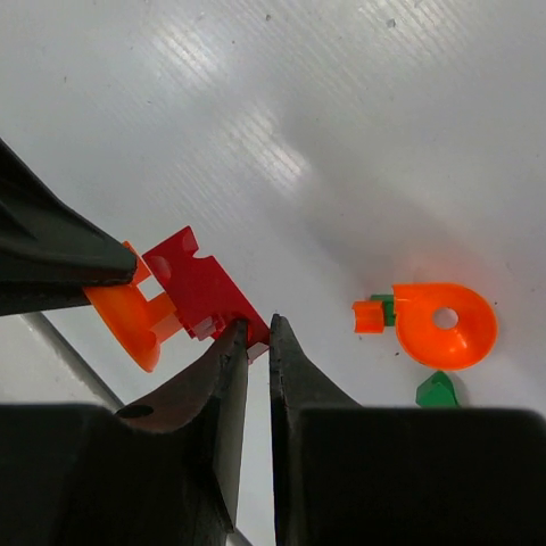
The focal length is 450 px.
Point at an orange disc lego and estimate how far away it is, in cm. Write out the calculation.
Position in the image: (456, 346)
Opposite edges: (395, 327), (497, 327)
Apparent span = 497 - 395 = 102 px
Physical span ≈ 4.8 cm
Distance from the camera = focal length · physical span / apparent span = 450 · 4.8 / 102 = 21.2 cm
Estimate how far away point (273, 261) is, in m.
0.273
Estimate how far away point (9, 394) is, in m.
0.401
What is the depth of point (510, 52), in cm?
20.0
